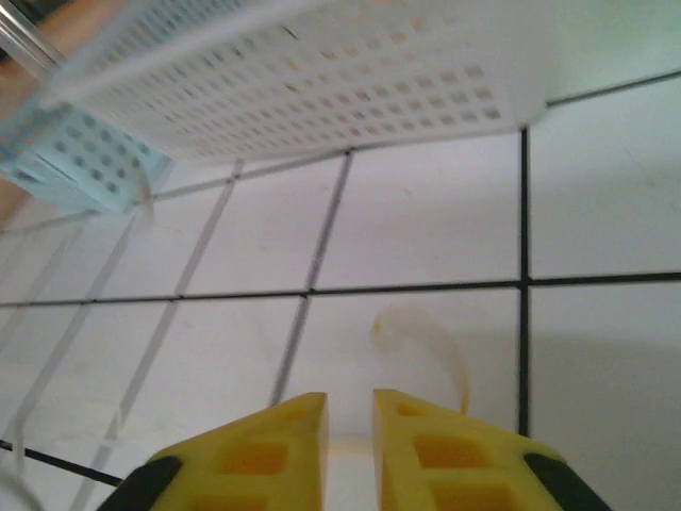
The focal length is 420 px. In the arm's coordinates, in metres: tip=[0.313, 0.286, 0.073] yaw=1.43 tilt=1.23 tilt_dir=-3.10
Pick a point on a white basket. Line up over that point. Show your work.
White basket: pixel (334, 75)
Going straight down, the gripper lands at: (441, 479)
Offset right in the picture: about 0.000 m
Offset up in the picture: about 0.148 m
Picture right, in the arm's axes = (cos(yaw), sin(yaw)) = (cos(1.43), sin(1.43)) = (0.140, 0.990)
Picture up, in the arm's axes = (-sin(yaw), cos(yaw)) = (-0.990, 0.140)
Move = offset right * picture right + offset up * picture up = 0.000 * (0.140, 0.990) + 0.148 * (-0.990, 0.140) = (-0.147, 0.021) m
Goal = tip + move = (0.313, 0.286) + (-0.147, 0.021) = (0.166, 0.307) m
Distance to move = sqrt((-0.147)^2 + 0.021^2) = 0.148 m
Lined up to begin with (within 0.02 m)? 0.148 >= 0.02, so no
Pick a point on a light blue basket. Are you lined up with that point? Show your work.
Light blue basket: pixel (71, 160)
Going straight down, the gripper lands at: (441, 479)
Offset right in the picture: about -0.233 m
Offset up in the picture: about 0.239 m
Picture right, in the arm's axes = (cos(yaw), sin(yaw)) = (cos(1.43), sin(1.43)) = (0.140, 0.990)
Picture up, in the arm's axes = (-sin(yaw), cos(yaw)) = (-0.990, 0.140)
Move = offset right * picture right + offset up * picture up = -0.233 * (0.140, 0.990) + 0.239 * (-0.990, 0.140) = (-0.269, -0.197) m
Goal = tip + move = (0.313, 0.286) + (-0.269, -0.197) = (0.044, 0.089) m
Distance to move = sqrt((-0.269)^2 + (-0.197)^2) = 0.333 m
Lined up (within 0.02 m)? 0.333 >= 0.02, so no
